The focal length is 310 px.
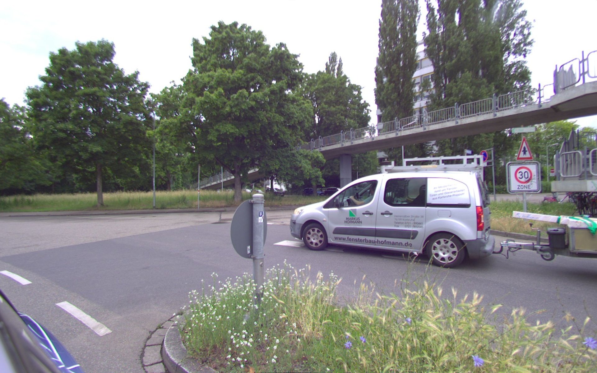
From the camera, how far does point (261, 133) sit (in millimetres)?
21258

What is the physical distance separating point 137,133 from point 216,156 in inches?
228

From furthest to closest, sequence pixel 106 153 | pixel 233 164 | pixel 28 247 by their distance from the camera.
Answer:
pixel 233 164 > pixel 106 153 > pixel 28 247

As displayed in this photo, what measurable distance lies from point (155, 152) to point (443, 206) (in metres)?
25.4

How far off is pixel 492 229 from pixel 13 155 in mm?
34866

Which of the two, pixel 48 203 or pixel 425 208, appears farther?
pixel 48 203

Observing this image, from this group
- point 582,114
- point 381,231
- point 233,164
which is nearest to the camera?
point 381,231

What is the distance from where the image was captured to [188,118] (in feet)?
62.3

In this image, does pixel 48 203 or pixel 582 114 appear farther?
pixel 48 203

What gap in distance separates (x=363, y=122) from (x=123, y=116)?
27.1 meters

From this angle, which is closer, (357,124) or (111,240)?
(111,240)

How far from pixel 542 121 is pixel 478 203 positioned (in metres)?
18.2

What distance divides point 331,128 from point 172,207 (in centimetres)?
2054

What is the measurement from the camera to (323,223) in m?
6.93

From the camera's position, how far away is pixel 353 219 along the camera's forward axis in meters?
6.45

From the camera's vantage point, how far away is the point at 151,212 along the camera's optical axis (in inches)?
863

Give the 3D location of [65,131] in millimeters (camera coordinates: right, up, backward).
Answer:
(-14867, 3380, -20200)

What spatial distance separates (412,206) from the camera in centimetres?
578

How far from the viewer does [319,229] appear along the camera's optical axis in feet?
22.6

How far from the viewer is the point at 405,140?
24321mm

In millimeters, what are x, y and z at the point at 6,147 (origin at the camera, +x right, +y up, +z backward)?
(-26791, 3450, -28886)

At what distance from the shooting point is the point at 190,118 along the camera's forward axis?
19130 mm

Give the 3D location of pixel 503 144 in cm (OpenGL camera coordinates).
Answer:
(2865, 544, -4245)
